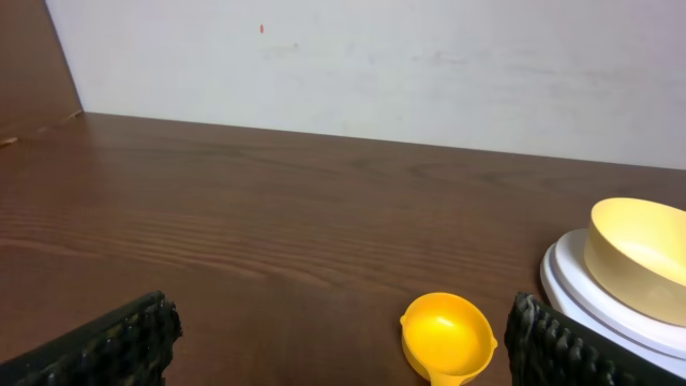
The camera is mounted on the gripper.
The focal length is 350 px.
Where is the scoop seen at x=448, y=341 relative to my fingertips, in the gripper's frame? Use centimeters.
The TCP reaches the scoop seen at x=448, y=341 after a tool-frame translation of 8.0 cm to the right, 14.9 cm down and 12.1 cm forward.
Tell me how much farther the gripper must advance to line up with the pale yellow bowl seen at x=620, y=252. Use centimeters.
I'd say 13.8 cm.
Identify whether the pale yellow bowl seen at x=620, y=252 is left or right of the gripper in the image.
Right!
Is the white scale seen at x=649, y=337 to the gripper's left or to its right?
I'm going with right.
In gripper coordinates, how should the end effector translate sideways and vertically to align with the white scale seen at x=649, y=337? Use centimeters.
To line the gripper up with the white scale seen at x=649, y=337 in its own frame, it should move 22.1 cm to the right and 13.2 cm down.
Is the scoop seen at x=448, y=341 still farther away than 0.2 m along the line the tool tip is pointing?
No.
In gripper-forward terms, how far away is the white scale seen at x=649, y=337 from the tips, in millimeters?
Approx. 109 mm.
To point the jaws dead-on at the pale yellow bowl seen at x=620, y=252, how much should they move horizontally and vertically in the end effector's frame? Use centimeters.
Go 20.2 cm to the right and 7.8 cm down.
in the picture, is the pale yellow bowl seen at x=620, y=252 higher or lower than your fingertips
In the picture, the pale yellow bowl seen at x=620, y=252 appears higher than the fingertips.
